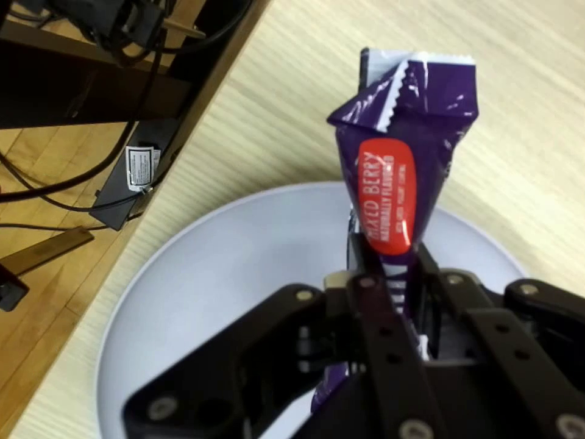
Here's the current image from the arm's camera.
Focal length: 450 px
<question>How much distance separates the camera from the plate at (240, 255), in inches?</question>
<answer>9.7</answer>
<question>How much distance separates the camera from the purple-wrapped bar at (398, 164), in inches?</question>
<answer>5.1</answer>
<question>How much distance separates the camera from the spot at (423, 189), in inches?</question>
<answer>5.3</answer>
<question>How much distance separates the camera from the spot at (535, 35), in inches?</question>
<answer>8.4</answer>
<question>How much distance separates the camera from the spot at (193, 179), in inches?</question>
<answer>9.6</answer>
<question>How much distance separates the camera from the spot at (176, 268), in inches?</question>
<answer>9.9</answer>
